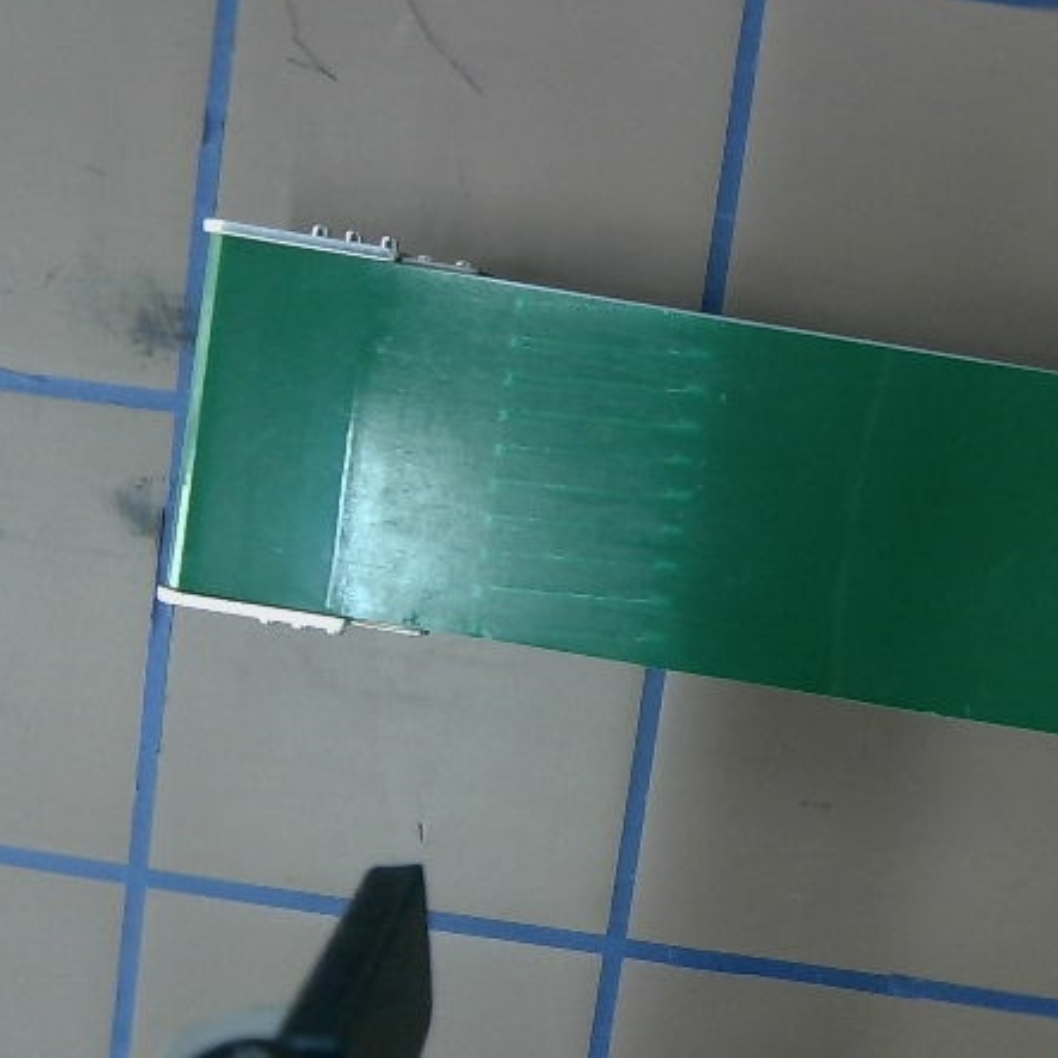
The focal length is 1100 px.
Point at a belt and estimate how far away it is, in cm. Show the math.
Position in the image: (858, 533)
Opposite edges: (790, 689), (846, 340)
Apparent size = sqrt((846 - 790)^2 + (689 - 340)^2) = 353 px
True size ≈ 14.6 cm
Depth = focal length * true size / apparent size = 1100 * 14.6 / 353 = 45.5 cm
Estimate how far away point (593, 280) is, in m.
0.520
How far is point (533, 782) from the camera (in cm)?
54.1
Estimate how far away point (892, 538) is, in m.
0.453
